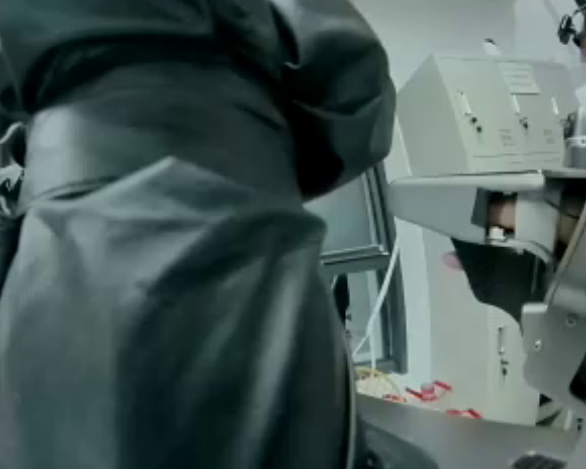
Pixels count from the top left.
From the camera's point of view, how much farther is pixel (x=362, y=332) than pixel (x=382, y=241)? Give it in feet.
My estimate is 1.0 ft.

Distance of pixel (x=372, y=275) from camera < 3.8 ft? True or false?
false

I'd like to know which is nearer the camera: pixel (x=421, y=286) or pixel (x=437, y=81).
Pixel (x=437, y=81) sits closer.

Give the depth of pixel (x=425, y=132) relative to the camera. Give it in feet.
It's about 4.4 ft away.

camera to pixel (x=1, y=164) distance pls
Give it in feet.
Looks like 4.9 ft.

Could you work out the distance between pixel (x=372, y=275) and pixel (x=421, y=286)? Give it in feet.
About 1.5 ft, straight-line.

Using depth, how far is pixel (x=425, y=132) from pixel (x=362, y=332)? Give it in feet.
Around 4.4 ft, point to point.

